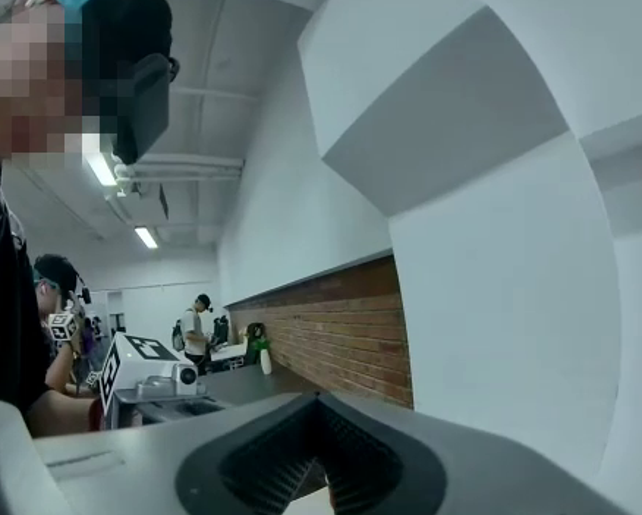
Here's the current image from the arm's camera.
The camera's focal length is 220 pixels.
> Could you estimate how far the point at (166,382) is from the camera? Answer in a sentence.
The range from the camera to the point at (166,382) is 179 millimeters.
> Nearer to camera: the point at (131,178), or the point at (132,408)? Answer in a sentence.
Of the point at (131,178) and the point at (132,408), the shallower in depth is the point at (132,408).
> I'd like the distance from the camera to the point at (238,134). Answer in a sentence.
The camera depth at the point at (238,134) is 1848 millimeters.
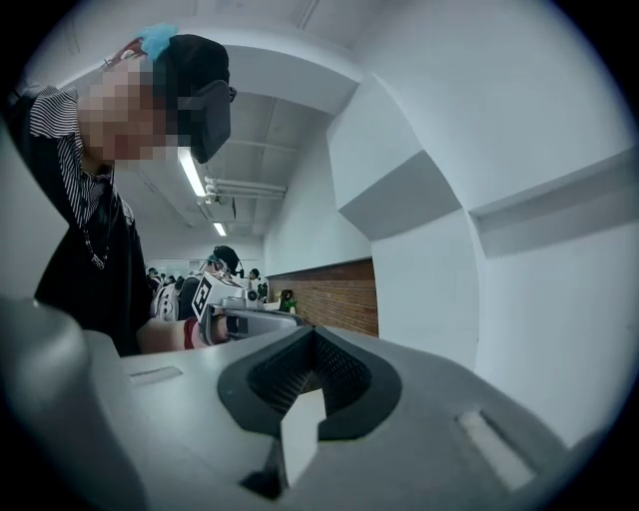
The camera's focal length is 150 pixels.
> Could you estimate how far the point at (203,331) is from the camera? Answer in a sentence.
The range from the camera to the point at (203,331) is 190 millimeters.
> Nearer to camera: the point at (270,378), or the point at (209,323)? Answer in a sentence.
Of the point at (270,378) and the point at (209,323), the shallower in depth is the point at (270,378).
> I'd like the distance from the camera to the point at (294,319). Answer in a sentence.
The camera depth at the point at (294,319) is 178 millimeters.
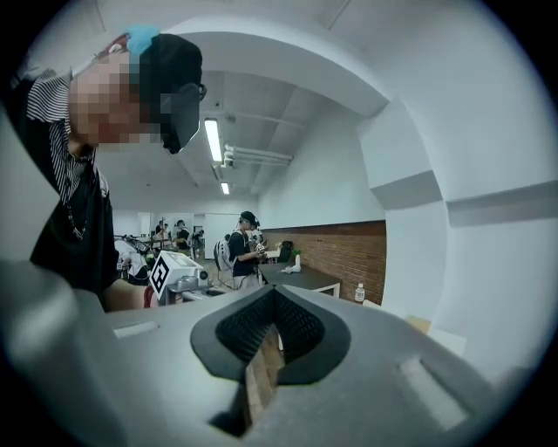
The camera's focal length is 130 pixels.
> Could you estimate how far the point at (308,154) is from the camera? Answer in a sentence.
The range from the camera to the point at (308,154) is 1746 millimeters.
> Nearer to camera: the point at (298,242), or the point at (282,236)? Answer in a sentence.
Of the point at (298,242) and the point at (282,236), the shallower in depth is the point at (298,242).
> I'd like the distance from the camera to the point at (287,115). Answer in a sentence.
The camera depth at the point at (287,115) is 1562 millimeters.
